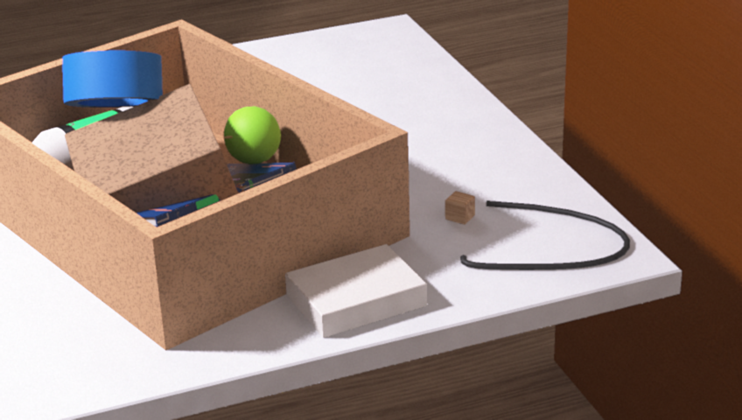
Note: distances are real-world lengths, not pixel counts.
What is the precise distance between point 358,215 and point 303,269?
82mm

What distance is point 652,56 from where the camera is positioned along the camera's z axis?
6.361 ft

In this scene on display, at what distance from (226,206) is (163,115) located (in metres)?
0.220

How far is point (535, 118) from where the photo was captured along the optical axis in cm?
323.1

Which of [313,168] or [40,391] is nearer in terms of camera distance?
[40,391]

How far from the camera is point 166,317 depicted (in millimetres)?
1342

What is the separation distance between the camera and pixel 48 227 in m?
1.471

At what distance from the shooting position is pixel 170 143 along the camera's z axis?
4.846 ft

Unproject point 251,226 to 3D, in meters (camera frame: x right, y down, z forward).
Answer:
(-0.111, 0.015, 1.369)

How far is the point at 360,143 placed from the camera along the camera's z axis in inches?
59.38

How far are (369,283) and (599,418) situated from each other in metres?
1.019

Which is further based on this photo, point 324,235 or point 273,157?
point 273,157

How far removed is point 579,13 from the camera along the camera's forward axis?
2111mm

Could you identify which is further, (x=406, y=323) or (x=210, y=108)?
(x=210, y=108)

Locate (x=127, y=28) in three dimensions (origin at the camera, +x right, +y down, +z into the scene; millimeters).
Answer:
(-617, -459, 3737)

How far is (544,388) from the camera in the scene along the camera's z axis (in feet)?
7.828

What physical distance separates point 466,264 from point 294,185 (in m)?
0.199

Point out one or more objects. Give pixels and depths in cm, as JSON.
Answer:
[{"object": "box", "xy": [355, 290], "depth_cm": 138.8}]
